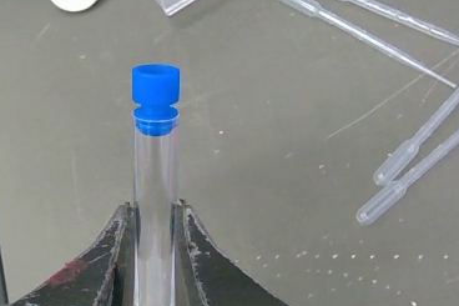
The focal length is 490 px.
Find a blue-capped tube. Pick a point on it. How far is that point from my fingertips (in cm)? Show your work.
Where the fingertips would meet: pixel (157, 219), depth ≈ 14.9 cm
Blue-capped tube: pixel (157, 83), depth ≈ 12.1 cm
Forward = object depth - fingertip depth = 12.1 - 14.9 = -2.8 cm
Right of the fingertips ≈ 0.1 cm
Down from the fingertips ≈ -3.7 cm
Straight-line distance = √(forward² + right² + down²) = √((-2.8)² + 0.1² + (-3.7)²) = 4.6 cm
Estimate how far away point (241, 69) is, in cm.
39.3
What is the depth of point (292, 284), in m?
0.330
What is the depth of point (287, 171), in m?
0.357
